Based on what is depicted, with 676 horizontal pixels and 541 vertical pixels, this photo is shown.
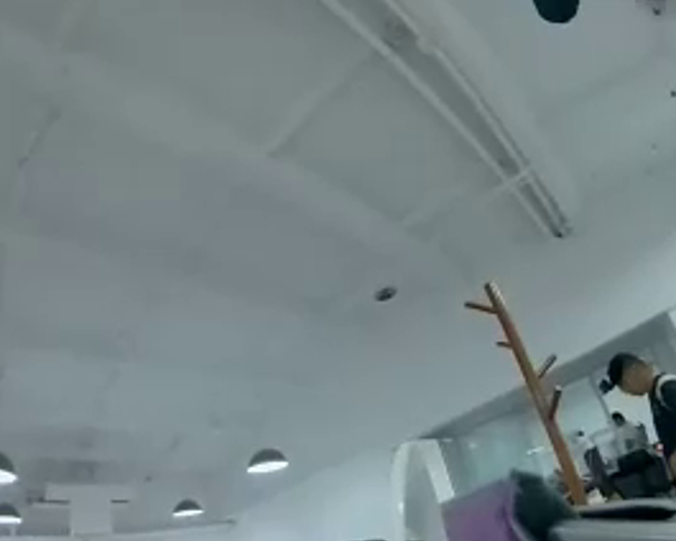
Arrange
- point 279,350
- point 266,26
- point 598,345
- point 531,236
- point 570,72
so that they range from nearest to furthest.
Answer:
point 266,26 < point 570,72 < point 598,345 < point 531,236 < point 279,350

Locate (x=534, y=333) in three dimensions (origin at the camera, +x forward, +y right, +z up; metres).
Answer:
(3.630, 2.022, -0.595)

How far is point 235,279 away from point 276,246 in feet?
1.829

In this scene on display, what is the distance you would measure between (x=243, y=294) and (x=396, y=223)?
166.2 cm

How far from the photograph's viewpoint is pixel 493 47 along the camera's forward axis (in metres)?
2.309

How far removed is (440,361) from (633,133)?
3.094 metres

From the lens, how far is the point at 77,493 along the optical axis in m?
4.723

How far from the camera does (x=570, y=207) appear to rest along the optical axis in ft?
11.359

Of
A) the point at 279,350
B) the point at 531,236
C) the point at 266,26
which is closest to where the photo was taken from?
the point at 266,26

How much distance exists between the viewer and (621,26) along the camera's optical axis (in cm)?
214.4

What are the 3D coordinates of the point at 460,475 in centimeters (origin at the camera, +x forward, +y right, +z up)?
(478.6, 172.3, -290.6)

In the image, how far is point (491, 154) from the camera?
9.508ft

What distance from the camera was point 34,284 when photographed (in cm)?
313.0

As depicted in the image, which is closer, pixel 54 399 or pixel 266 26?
pixel 266 26

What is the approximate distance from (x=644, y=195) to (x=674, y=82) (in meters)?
1.204

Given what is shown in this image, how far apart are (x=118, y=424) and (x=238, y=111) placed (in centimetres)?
482.9

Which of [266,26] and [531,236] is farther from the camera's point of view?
[531,236]

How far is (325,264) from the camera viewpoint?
379.3cm

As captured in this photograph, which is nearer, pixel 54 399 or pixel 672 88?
pixel 672 88

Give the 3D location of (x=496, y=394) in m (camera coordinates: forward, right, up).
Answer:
(3.728, 1.681, -1.287)

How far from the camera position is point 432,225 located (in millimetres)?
3638

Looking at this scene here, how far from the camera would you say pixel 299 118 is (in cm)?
264.4

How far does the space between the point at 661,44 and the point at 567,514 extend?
3575 mm
